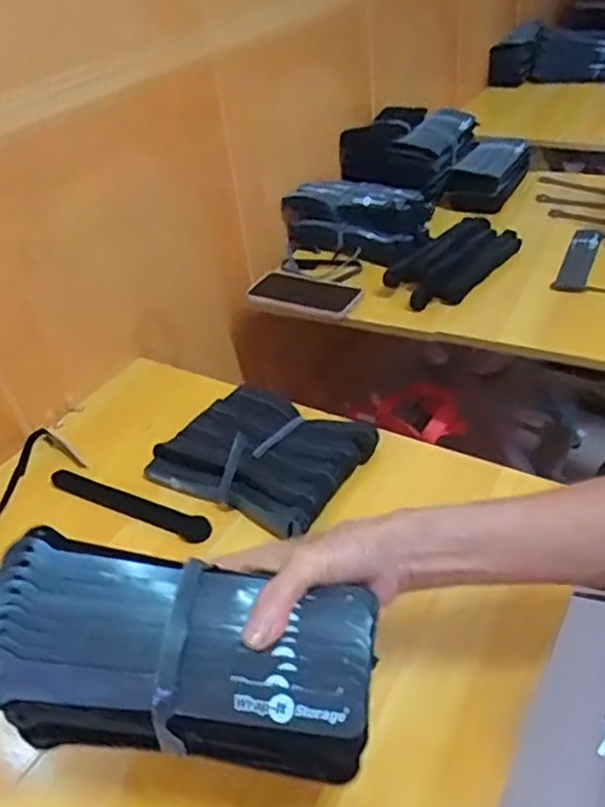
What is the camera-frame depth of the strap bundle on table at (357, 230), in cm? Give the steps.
Opposite edges: (281, 210), (429, 236)
Actual span parallel to the image plane ≈ 24.4 cm
Apparent span = √((429 − 281)² + (236 − 210)²) = 150 px
Focal length ≈ 650 px
Distance = focal length × actual span ÷ apparent span = 650 × 24.4 ÷ 150 = 105.7 cm
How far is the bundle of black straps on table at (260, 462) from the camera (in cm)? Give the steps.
Opposite edges: (144, 471), (378, 434)
Actual span parallel to the image plane ≈ 24.9 cm
Apparent span = √((378 − 144)² + (471 − 434)²) = 237 px
Distance = focal length × actual span ÷ apparent span = 650 × 24.9 ÷ 237 = 68.3 cm
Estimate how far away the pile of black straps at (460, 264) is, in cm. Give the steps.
Opposite edges: (409, 305), (516, 233)
Actual span parallel to the image plane ≈ 19.0 cm
Apparent span = √((516 − 409)² + (305 − 233)²) = 129 px
Distance = focal length × actual span ÷ apparent span = 650 × 19.0 ÷ 129 = 95.7 cm
